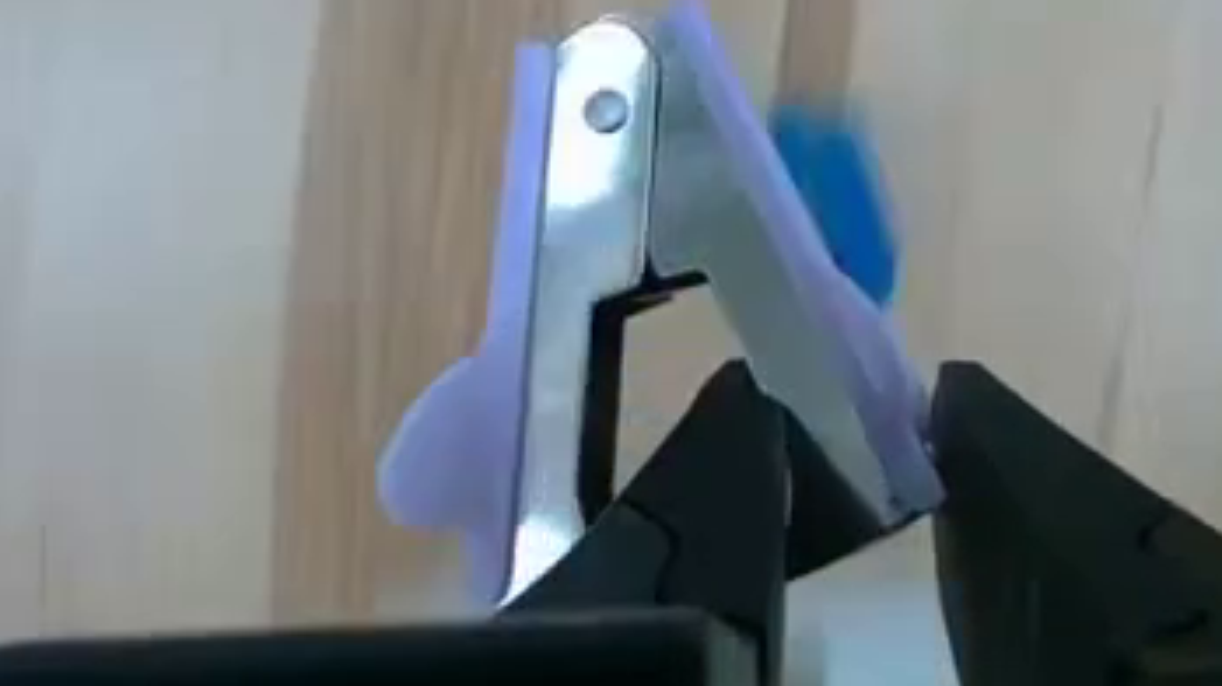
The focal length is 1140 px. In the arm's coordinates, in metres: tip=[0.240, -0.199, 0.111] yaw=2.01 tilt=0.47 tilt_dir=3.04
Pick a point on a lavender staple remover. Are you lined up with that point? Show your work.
Lavender staple remover: pixel (635, 267)
Spot straight below the gripper: (673, 337)
Error right in the image ≈ -0.023 m
Error up in the image ≈ 0.014 m
Image right, in the arm's axes = (cos(yaw), sin(yaw)) = (cos(2.01), sin(2.01)) = (-0.425, 0.905)
Image up, in the arm's axes = (-sin(yaw), cos(yaw)) = (-0.905, -0.425)
Move = error right × image right + error up × image up = -0.023 × (-0.425, 0.905) + 0.014 × (-0.905, -0.425) = (-0.003, -0.027) m
Goal = tip + move = (0.240, -0.199) + (-0.003, -0.027) = (0.237, -0.226) m
Distance to move = √((-0.003)² + (-0.027)²) = 0.027 m
Lined up (within 0.02 m)? 0.027 ≥ 0.02, so no
